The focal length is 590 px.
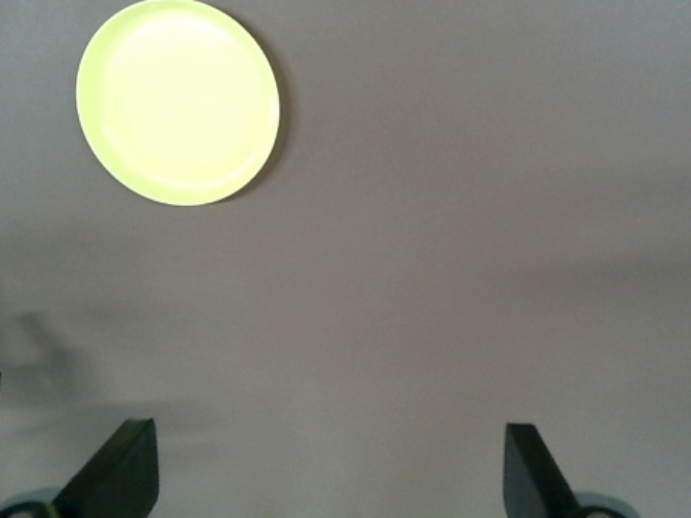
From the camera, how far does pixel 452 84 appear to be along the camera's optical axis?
523 mm

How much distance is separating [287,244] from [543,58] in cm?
29.6

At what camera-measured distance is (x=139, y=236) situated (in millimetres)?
595

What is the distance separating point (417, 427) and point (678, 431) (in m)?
0.279

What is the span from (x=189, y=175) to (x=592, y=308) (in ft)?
1.364

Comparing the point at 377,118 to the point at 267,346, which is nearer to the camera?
the point at 377,118

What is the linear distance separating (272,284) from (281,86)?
195 mm

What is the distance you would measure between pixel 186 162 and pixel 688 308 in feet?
1.683

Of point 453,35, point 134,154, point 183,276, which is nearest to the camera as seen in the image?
point 453,35

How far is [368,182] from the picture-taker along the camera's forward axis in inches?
21.99

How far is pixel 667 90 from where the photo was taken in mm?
509

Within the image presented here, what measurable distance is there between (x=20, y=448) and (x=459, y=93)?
613 mm

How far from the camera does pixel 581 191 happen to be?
1.789 ft

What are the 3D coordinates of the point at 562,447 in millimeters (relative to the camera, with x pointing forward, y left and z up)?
(637, -234, -203)

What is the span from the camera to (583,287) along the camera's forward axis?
1.892 ft

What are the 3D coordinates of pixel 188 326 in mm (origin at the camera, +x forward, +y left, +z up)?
(623, 161, -69)

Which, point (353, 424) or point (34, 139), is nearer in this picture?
point (34, 139)

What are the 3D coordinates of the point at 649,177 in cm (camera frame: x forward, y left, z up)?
(53.6, -28.6, 7.7)

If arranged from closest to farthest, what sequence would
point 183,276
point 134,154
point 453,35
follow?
point 453,35 → point 134,154 → point 183,276

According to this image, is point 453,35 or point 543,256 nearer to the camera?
point 453,35

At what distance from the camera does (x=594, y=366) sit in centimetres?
60.4

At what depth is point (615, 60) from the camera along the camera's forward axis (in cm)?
50.5

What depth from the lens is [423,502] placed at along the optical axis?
2.209ft
